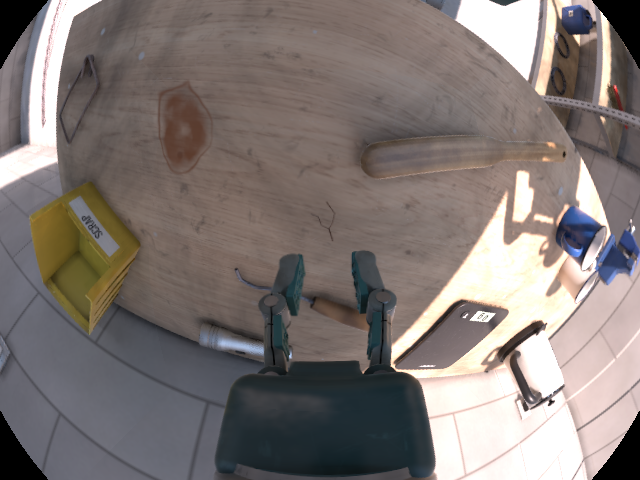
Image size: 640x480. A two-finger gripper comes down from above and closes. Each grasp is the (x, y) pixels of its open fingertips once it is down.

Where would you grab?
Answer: [[476, 173], [481, 121]]

